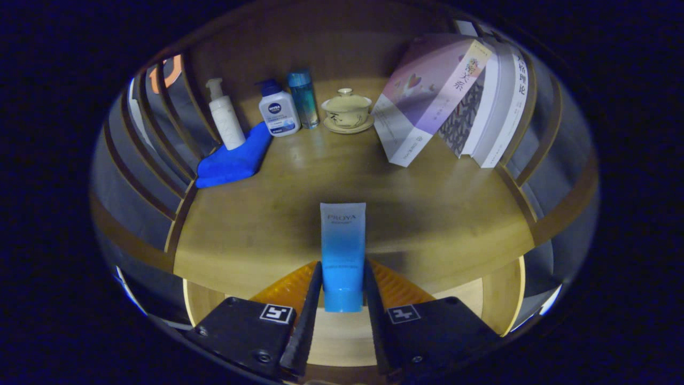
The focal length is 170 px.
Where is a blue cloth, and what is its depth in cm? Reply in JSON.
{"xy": [235, 160], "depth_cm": 22.8}
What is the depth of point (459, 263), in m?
0.128
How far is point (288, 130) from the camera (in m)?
0.284
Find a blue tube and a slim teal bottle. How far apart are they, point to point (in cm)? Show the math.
Blue tube: pixel (342, 252), depth ≈ 12.2 cm
Slim teal bottle: pixel (303, 99), depth ≈ 25.2 cm
Offset in the image plane ≈ 25.4 cm
Depth offset = 25.2 - 12.2 = 13.0 cm
Straight-line distance = sqrt(offset in the image plane^2 + depth offset^2) = sqrt(25.4^2 + 13.0^2) = 28.5 cm
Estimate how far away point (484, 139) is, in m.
0.175
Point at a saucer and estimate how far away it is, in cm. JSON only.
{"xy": [348, 130], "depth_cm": 26.1}
